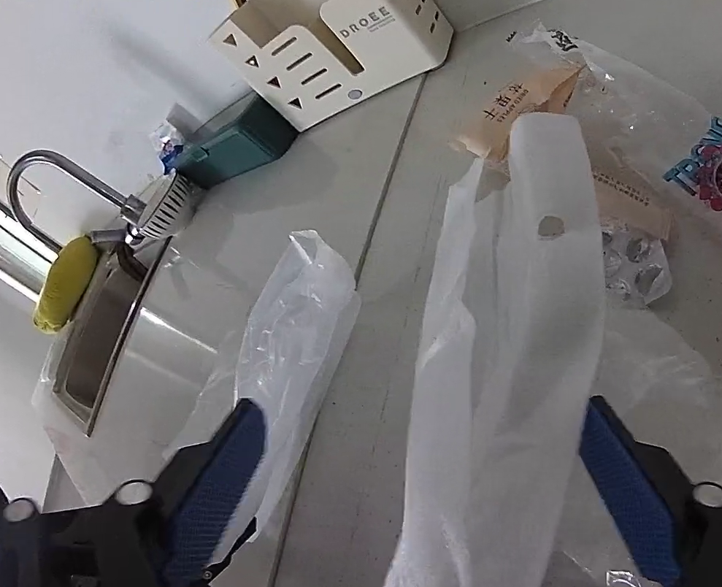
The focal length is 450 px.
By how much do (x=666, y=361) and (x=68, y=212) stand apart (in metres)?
1.512

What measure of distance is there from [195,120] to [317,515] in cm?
66.1

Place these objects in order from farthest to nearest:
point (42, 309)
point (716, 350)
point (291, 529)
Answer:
point (42, 309) → point (291, 529) → point (716, 350)

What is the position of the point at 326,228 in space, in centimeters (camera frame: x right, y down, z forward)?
(-2.9, -5.3, 36.7)

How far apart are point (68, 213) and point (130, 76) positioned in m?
0.819

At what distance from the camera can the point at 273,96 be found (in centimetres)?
47.2

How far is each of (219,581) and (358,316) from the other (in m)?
0.207

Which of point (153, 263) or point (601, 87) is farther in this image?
point (153, 263)

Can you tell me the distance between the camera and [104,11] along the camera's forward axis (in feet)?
1.611

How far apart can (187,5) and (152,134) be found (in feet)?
1.035

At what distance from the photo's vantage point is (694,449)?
121 mm

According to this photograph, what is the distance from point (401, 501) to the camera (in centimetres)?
19.8

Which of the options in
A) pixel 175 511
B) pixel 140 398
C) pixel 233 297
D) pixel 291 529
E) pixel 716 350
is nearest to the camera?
pixel 175 511

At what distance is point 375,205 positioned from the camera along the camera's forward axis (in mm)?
337

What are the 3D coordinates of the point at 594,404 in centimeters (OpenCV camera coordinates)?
(5.8, 2.9, 10.0)

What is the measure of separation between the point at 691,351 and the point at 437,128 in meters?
0.261

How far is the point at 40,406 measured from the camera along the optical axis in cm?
108.3

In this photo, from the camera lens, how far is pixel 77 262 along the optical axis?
1224mm

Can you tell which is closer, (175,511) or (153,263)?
(175,511)

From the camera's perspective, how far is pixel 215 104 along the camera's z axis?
0.631 meters

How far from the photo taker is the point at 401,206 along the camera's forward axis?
1.035 ft

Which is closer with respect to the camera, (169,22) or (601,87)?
(601,87)

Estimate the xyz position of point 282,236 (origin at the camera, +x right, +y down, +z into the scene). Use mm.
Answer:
(-74, -53, 414)
